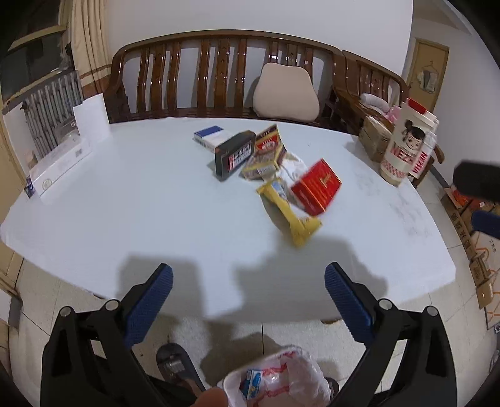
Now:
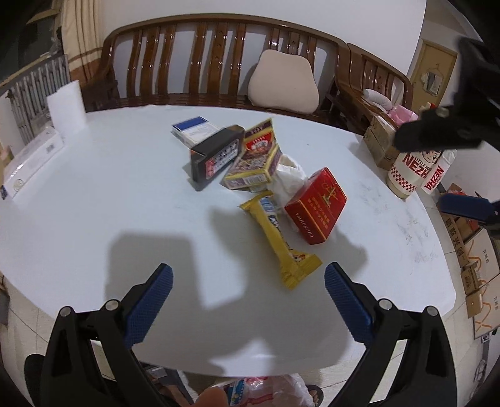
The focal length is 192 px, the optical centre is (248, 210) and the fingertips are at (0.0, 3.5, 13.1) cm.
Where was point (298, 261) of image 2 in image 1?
[304, 224]
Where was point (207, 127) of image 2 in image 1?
[224, 134]
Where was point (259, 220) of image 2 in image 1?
[272, 198]
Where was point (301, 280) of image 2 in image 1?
[307, 238]
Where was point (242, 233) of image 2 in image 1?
[259, 210]
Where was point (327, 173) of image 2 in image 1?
[323, 163]
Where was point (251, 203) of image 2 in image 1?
[264, 187]
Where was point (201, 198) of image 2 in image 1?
[224, 187]
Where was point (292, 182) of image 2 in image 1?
[296, 171]
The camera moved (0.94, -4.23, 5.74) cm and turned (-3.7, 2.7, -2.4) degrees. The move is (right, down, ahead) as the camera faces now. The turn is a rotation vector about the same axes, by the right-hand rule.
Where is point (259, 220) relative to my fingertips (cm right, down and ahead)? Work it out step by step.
Match in image 1: (272, 198)
Lens distortion: small
With the camera's turn undone = (272, 198) rotated by (3.7, -2.7, 2.4) degrees = (264, 186)
Disparity in y = 186 - 220 = -34 px
Pixels from centre = 186 - 210 = -24 px
Depth = (focal length · move down - pixels from centre · move ahead) / disparity = (192 · (-4.23) - (-24) · 5.74) / (-34) = (-812.16 - (-137.76)) / (-34) = -674.4 / (-34) = 19.8 cm
Right of the camera = (x - centre x) · depth / focal length = (259 - 248) · 19.8 / 192 = 1.1 cm
Down from the camera = (y - centre y) · depth / focal length = (220 - 210) · 19.8 / 192 = 1.0 cm
Offset = (right, down, depth) - fingertips = (1.1, 1.0, 19.8) - (0.0, 3.5, 13.1) = (1.1, -2.5, 6.7) cm
Between the fingers? no
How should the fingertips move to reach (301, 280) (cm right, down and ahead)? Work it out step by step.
Match in image 1: (307, 238)
Lens distortion: small
With the camera's turn undone = (307, 238) rotated by (3.7, -2.7, 2.4) degrees = (296, 227)
Disparity in y = 227 - 280 = -53 px
Pixels from centre = 227 - 210 = 17 px
Depth = (focal length · move down - pixels from centre · move ahead) / disparity = (192 · (-4.23) - 17 · 5.74) / (-53) = (-812.16 - 97.58) / (-53) = -909.74 / (-53) = 17.2 cm
Right of the camera ≈ 5.1 cm
Down from the camera ≈ 6.7 cm
Offset = (right, down, depth) - fingertips = (5.1, 6.7, 17.2) - (0.0, 3.5, 13.1) = (5.1, 3.2, 4.1) cm
Between the fingers? no
